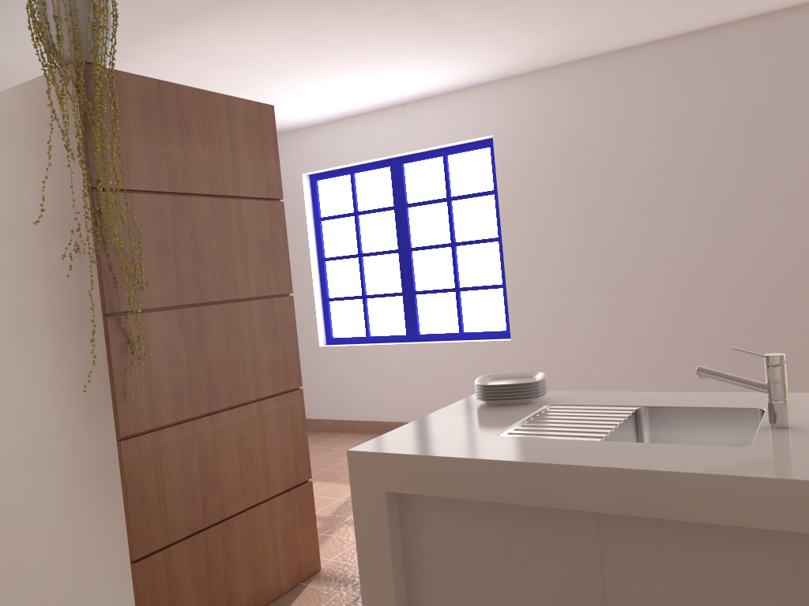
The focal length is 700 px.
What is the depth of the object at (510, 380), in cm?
228.0
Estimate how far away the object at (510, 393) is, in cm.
228.1
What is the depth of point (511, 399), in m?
2.271
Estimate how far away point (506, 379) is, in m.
2.269
